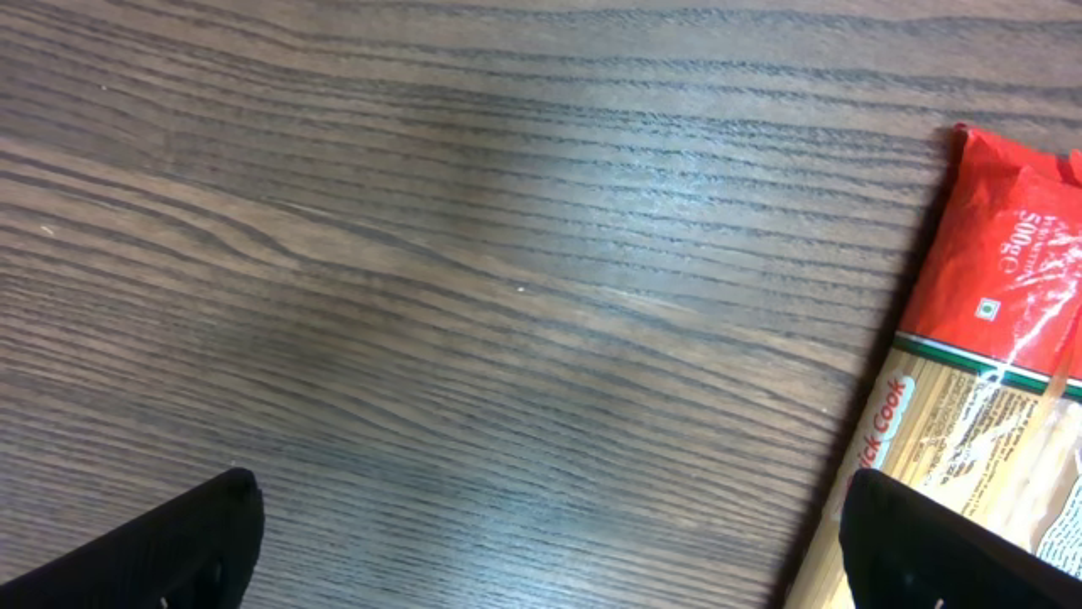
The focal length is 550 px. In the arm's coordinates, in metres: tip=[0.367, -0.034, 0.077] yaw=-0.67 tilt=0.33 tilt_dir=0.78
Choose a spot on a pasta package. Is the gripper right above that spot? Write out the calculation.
Pasta package: pixel (971, 420)
Where the gripper would land: (530, 378)
Gap right in the picture ≈ 0.132 m
Gap up in the picture ≈ -0.007 m
Picture right, in the arm's axes = (cos(yaw), sin(yaw)) = (cos(-0.67), sin(-0.67)) = (0.784, -0.621)
Picture up, in the arm's axes = (-sin(yaw), cos(yaw)) = (0.621, 0.784)
Move = gap right × picture right + gap up × picture up = 0.132 × (0.784, -0.621) + (-0.007) × (0.621, 0.784) = (0.099, -0.087) m
New position = tip + move = (0.367, -0.034) + (0.099, -0.087) = (0.466, -0.121) m
Length of the move = √(0.099² + (-0.087)²) = 0.132 m
Lined up (within 0.02 m)? 0.132 ≥ 0.02, so no
